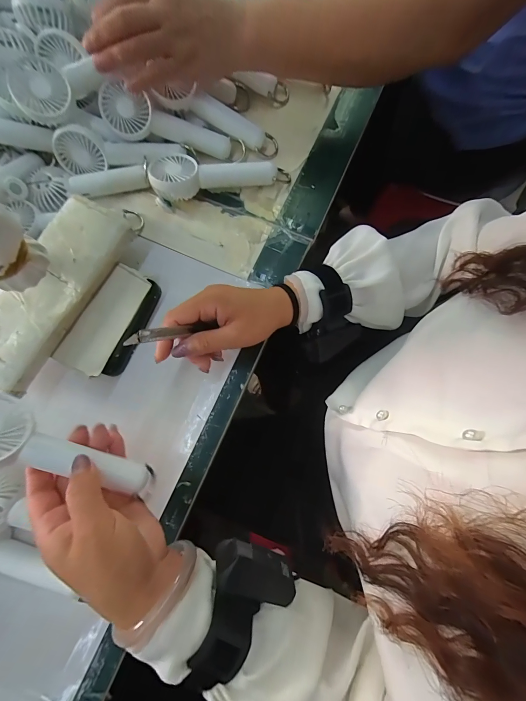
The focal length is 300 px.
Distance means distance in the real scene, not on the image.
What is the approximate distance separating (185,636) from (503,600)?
0.659ft

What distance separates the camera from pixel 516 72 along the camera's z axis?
1.416 feet

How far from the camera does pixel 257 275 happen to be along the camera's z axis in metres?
0.360

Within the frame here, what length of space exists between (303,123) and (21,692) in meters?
0.689

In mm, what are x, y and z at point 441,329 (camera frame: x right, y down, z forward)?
(138, -16, 233)

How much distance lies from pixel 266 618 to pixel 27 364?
30.5cm

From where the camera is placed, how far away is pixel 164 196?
35.2 cm

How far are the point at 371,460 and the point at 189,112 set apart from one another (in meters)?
0.433

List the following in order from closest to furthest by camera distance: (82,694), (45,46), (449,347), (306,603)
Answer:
(449,347) < (306,603) < (82,694) < (45,46)

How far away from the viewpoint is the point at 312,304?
306 mm

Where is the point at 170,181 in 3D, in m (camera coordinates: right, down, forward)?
(-0.106, -0.194, 0.344)

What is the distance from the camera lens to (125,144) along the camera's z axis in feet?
1.181

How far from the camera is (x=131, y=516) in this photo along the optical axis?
9.65 inches

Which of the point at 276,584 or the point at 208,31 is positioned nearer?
the point at 276,584

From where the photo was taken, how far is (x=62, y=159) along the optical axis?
1.178 feet

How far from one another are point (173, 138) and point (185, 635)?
0.483 meters

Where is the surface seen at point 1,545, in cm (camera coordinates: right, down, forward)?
(-24.8, 18.5, 28.6)

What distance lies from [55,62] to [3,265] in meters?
0.283

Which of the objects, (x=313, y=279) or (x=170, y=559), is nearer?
(x=170, y=559)

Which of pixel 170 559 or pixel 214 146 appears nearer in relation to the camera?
pixel 170 559

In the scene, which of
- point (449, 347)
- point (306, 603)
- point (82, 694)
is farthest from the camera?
point (82, 694)

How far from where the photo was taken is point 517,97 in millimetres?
458

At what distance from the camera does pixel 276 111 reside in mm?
407
